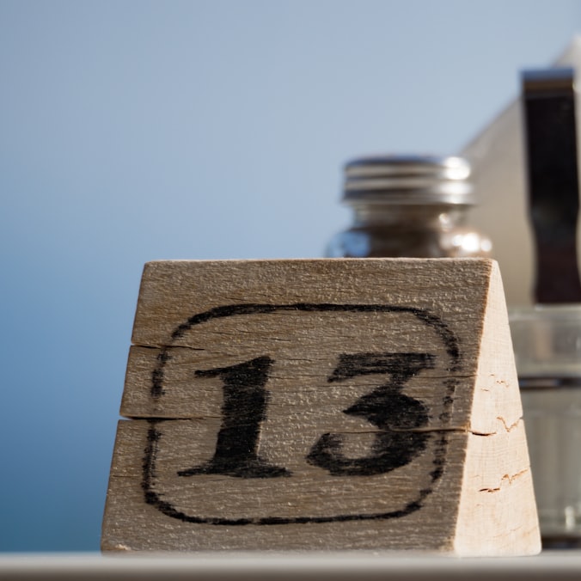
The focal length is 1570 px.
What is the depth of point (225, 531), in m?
0.276
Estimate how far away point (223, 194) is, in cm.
49.2
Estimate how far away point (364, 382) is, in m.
0.281
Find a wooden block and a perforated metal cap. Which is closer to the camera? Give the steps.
Wooden block: at (321, 411), depth ≈ 28.1 cm
Perforated metal cap: at (408, 180), depth ≈ 39.0 cm
Compare the depths: 28.1 < 39.0
Closer to the camera: wooden block
